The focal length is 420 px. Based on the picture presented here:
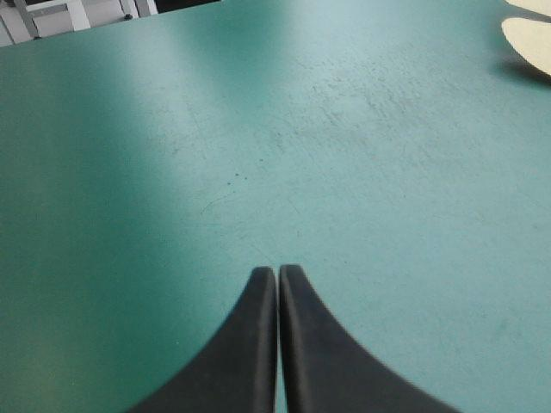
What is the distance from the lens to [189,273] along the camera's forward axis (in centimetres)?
32.3

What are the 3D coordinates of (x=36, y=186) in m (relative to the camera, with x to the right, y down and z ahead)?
(-0.225, 0.001, 0.410)

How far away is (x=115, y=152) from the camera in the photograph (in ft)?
1.433

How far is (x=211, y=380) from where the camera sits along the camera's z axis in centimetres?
6.7

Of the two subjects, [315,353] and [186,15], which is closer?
[315,353]

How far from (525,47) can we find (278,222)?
351mm

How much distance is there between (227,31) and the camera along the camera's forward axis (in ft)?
2.024

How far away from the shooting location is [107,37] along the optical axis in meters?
0.634

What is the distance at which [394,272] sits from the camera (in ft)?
1.011

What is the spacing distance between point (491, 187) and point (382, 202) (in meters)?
0.092

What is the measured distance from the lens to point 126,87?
20.76 inches

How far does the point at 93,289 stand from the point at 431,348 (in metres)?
0.240

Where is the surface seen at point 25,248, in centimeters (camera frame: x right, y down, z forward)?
(-20.4, 5.2, 35.5)

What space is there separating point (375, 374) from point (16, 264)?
1.165 ft

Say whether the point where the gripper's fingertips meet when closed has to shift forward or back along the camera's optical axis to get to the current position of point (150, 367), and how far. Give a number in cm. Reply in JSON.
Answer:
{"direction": "forward", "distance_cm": 15.4}

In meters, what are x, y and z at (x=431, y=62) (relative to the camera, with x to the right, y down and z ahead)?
(0.190, -0.147, 0.511)

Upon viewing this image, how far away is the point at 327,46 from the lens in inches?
22.02

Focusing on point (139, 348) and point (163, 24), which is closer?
point (139, 348)

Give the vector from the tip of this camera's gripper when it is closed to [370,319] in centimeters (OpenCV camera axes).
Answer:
(6.4, 5.8, 16.4)

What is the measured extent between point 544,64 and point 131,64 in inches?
19.37

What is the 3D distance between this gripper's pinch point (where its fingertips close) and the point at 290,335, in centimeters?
3.6

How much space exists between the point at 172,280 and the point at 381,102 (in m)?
0.287

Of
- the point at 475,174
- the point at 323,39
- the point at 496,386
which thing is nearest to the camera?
the point at 496,386

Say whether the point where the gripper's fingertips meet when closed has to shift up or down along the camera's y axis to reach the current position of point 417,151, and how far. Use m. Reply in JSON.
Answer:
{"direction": "up", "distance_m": 0.064}

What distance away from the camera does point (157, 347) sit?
11.16 inches

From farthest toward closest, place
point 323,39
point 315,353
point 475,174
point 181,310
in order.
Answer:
point 323,39 > point 475,174 > point 181,310 > point 315,353

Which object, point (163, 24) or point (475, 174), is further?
point (163, 24)
